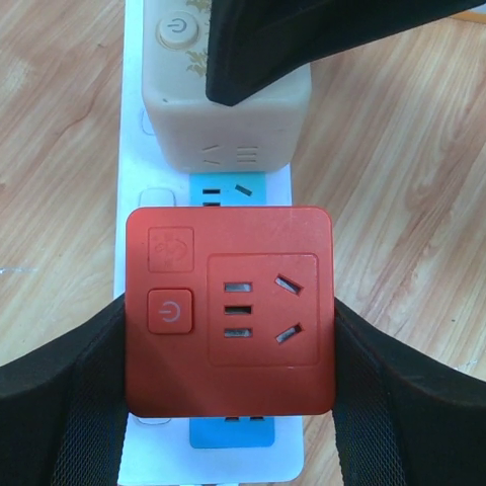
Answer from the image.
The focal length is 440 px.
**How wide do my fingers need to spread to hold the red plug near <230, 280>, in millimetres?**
58 millimeters

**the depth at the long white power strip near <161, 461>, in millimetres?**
170 millimeters

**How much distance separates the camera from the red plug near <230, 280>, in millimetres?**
122 millimeters

